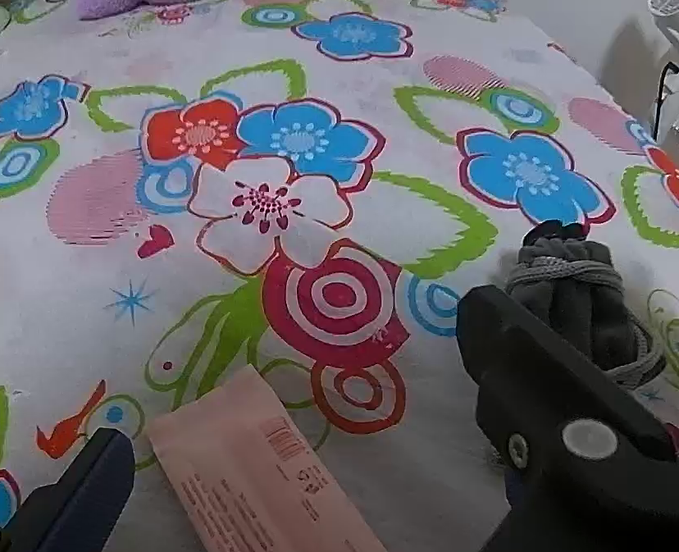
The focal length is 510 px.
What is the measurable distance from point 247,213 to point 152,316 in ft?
0.194

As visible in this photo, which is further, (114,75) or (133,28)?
(133,28)

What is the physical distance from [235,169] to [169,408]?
116mm

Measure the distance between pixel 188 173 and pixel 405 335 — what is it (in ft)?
0.394

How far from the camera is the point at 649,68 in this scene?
2.189 feet

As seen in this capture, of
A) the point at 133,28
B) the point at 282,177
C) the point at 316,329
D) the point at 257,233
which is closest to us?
the point at 316,329

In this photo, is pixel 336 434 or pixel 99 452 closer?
pixel 99 452

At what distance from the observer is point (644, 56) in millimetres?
646

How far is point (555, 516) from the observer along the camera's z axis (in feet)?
0.158

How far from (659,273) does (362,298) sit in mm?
141

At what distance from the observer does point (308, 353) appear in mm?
161

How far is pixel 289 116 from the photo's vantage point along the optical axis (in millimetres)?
249

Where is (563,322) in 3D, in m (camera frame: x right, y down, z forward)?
(0.066, 0.013, 0.138)

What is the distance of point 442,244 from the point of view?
0.197 metres

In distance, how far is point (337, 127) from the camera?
245 millimetres

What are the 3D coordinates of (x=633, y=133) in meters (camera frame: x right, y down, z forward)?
(0.192, -0.094, 0.280)

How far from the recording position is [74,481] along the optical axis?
0.084m
